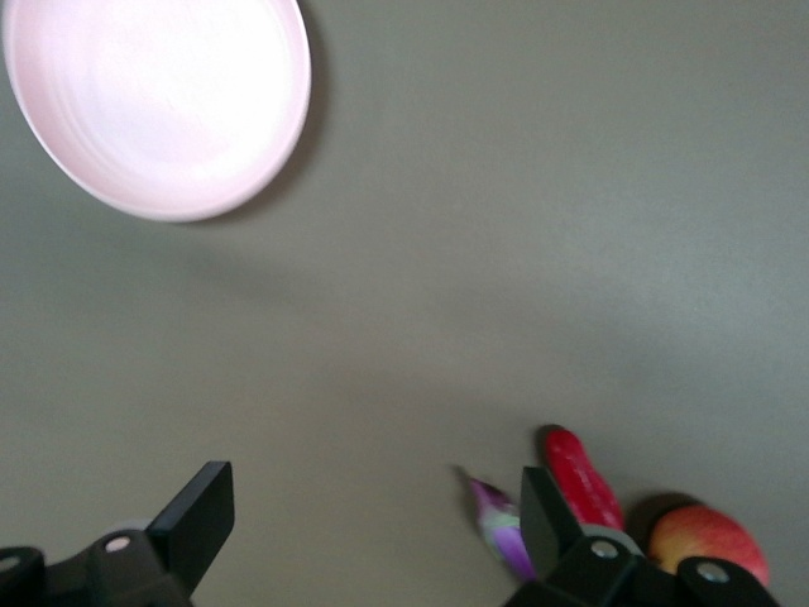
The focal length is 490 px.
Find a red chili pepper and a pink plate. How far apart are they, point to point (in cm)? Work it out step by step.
Red chili pepper: pixel (588, 493), depth ≈ 37.8 cm
Pink plate: pixel (167, 104), depth ≈ 33.8 cm
Gap across the image ≈ 42.0 cm
Depth gap = 37.8 − 33.8 = 4.0 cm
Total distance = √(gap across the image² + depth gap²) = √(42.0² + 4.0²) = 42.2 cm
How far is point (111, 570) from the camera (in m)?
0.095
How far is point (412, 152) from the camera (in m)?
0.352
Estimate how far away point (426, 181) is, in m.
0.357
